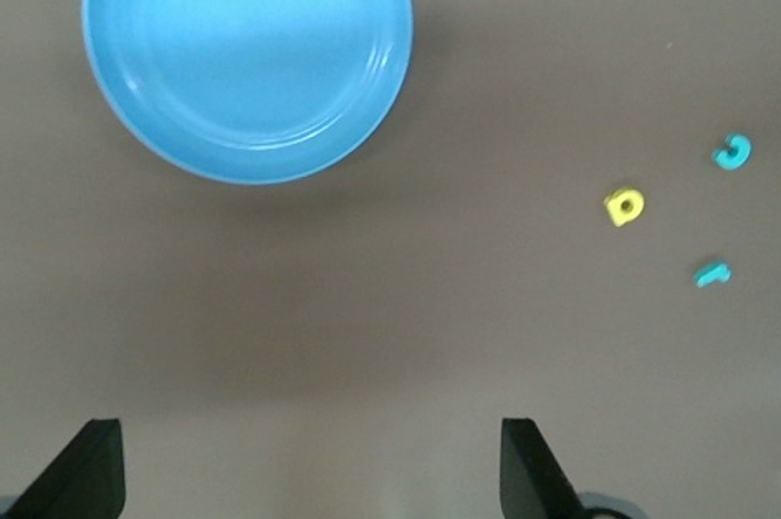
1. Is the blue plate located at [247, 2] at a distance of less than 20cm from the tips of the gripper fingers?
No.
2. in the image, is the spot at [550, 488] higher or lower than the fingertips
Lower.
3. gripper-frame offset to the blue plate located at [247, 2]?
Left by 5.7cm, up by 15.9cm and forward by 25.2cm.
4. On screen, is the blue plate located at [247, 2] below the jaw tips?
No.
